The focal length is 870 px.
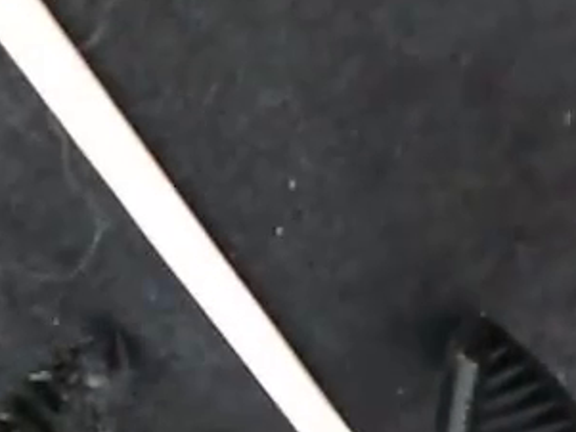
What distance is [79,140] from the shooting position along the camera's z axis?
0.106m

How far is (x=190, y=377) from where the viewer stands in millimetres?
126

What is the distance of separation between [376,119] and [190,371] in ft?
0.147

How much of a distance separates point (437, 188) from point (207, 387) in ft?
0.143

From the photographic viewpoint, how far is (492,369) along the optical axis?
11.7 centimetres

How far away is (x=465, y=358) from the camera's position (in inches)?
4.65

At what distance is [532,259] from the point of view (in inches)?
5.14

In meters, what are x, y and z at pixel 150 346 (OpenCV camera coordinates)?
(-0.020, 0.019, 0.122)

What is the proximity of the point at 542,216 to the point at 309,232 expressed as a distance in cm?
3.5

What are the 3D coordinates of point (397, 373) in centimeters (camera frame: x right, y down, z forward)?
(1.6, 2.4, 13.4)

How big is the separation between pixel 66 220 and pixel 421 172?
4.7cm

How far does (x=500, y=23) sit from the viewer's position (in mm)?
111

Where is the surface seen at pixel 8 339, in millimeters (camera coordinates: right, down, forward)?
(-38, 17, 116)

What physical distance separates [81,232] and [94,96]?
1.9 cm

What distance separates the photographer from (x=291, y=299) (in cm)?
12.4

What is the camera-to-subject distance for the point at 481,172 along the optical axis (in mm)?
120

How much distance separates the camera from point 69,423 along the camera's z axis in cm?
10.6
